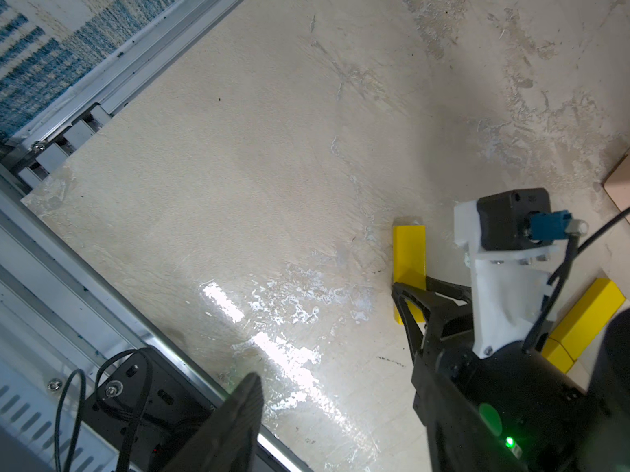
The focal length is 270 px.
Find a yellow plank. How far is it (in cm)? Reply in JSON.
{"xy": [595, 307], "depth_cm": 30.1}
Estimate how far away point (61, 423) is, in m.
0.227
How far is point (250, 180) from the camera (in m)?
0.252
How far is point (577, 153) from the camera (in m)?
0.313
